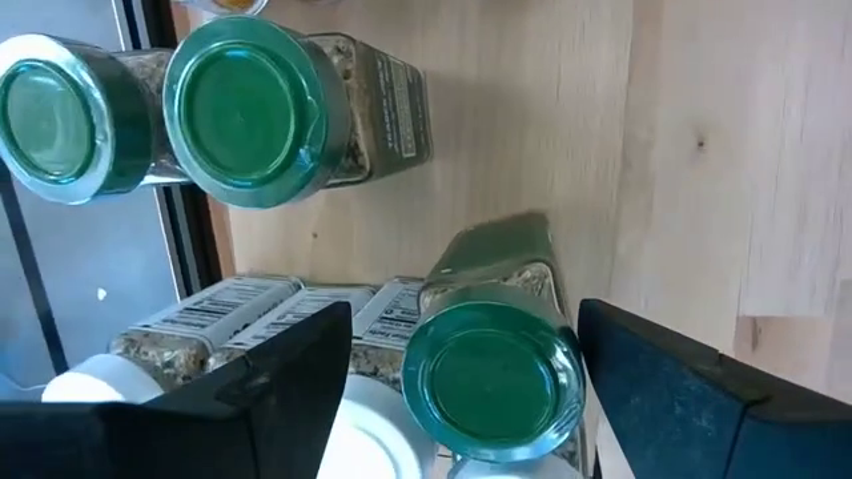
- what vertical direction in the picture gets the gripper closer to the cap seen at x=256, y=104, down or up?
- Up.
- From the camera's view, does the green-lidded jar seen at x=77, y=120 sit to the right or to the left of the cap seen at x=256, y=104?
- Left.
